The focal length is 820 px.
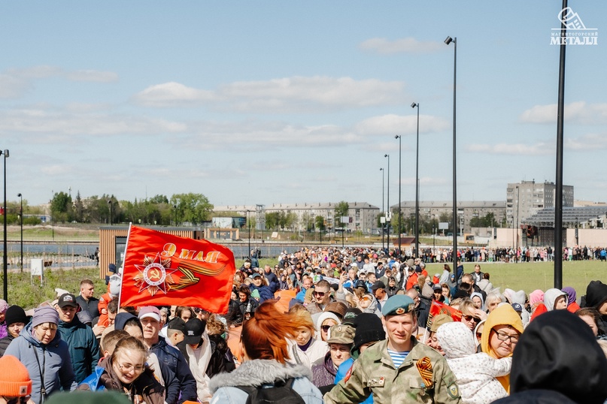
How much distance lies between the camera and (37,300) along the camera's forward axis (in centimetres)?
3197

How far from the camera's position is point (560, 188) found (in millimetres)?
16000

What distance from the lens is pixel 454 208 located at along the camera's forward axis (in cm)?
3014

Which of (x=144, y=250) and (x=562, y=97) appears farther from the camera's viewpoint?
(x=562, y=97)

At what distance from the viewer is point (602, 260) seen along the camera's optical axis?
238ft

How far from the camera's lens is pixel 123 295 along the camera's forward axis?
10148 millimetres

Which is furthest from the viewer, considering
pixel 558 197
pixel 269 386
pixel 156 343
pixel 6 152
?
pixel 6 152

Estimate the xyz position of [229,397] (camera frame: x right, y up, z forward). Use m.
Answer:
(-0.35, -0.93, 3.89)

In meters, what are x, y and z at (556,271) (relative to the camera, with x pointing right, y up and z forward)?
(4.77, -1.31, 15.52)

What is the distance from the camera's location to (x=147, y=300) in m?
10.3

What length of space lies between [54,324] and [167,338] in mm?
1969

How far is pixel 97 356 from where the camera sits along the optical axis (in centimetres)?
884

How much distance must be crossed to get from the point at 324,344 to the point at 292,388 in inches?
171

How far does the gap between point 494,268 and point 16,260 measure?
39.5 m

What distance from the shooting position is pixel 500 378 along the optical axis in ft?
18.6

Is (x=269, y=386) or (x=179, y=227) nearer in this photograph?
(x=269, y=386)

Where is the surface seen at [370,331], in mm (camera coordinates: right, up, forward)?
(554, -1074, 6828)

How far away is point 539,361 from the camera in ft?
7.75

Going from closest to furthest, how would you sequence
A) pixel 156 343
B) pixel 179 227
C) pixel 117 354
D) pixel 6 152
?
1. pixel 117 354
2. pixel 156 343
3. pixel 6 152
4. pixel 179 227

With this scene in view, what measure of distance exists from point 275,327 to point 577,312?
5.06 m

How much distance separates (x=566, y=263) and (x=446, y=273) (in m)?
47.3

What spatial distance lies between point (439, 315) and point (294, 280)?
64.0 feet

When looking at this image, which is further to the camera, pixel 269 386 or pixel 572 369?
pixel 269 386
